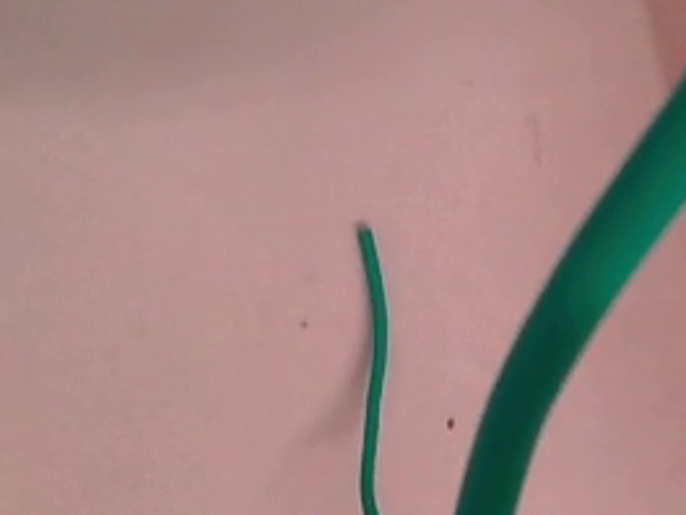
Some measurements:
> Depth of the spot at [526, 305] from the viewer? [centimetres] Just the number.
22.8
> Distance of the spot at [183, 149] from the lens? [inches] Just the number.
9.0
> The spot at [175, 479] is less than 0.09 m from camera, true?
no
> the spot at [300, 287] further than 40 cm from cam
no
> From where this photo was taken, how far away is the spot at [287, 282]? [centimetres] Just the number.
22.5
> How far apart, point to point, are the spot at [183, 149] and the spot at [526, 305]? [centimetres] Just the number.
8.3
